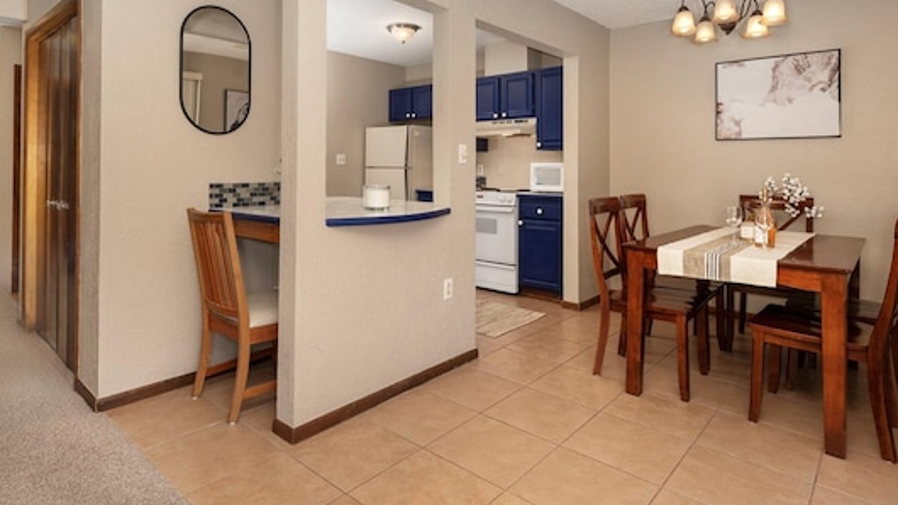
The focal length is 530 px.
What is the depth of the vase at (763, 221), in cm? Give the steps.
Endpoints: (766, 196), (764, 247)
Physical span ≈ 26.7 cm
Span in pixels = √((766 − 764)² + (247 − 196)²) = 51 px
Distance from the camera = focal length × physical span / span in pixels = 530 × 26.7 / 51 = 277.5 cm
